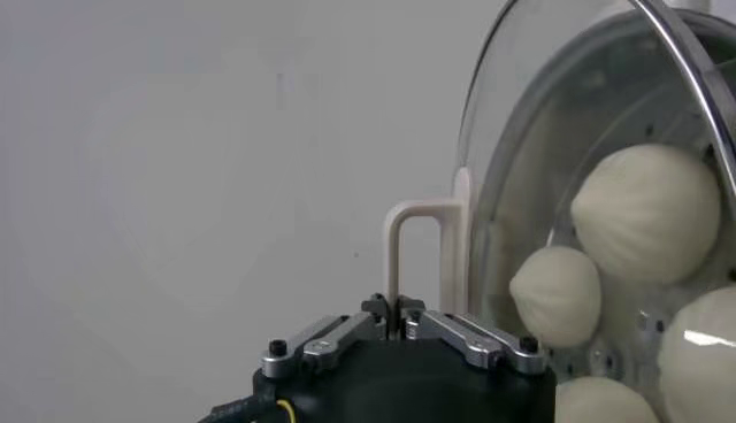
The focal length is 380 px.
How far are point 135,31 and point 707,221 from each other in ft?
2.091

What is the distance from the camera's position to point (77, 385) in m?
0.544

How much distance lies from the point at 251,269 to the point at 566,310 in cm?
40.6

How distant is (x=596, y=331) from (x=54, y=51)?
709 millimetres

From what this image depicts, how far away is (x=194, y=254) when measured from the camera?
52.9 cm

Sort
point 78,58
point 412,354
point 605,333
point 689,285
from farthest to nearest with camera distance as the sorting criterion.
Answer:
point 78,58, point 605,333, point 689,285, point 412,354

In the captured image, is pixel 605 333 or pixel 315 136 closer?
pixel 605 333

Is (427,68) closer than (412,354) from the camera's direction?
No

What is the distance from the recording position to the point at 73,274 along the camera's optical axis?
0.532 meters

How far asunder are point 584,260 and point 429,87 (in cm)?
32.8

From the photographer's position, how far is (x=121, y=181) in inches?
20.53

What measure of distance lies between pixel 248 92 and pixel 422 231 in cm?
30.5

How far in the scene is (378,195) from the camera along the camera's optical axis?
1.716 feet

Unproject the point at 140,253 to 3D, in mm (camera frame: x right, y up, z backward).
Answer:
(-325, -54, -529)

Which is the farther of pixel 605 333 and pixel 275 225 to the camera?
pixel 275 225

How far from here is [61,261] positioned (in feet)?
1.740

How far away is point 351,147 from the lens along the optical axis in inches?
20.41

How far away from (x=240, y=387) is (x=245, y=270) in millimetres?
172

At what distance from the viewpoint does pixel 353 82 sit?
513mm

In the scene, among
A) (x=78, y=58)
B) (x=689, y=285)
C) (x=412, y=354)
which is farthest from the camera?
(x=78, y=58)

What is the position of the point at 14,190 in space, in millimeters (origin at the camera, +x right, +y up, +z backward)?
(-499, 35, -523)

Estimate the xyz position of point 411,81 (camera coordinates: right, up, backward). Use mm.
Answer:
(54, 182, -514)

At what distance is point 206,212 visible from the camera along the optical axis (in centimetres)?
52.4
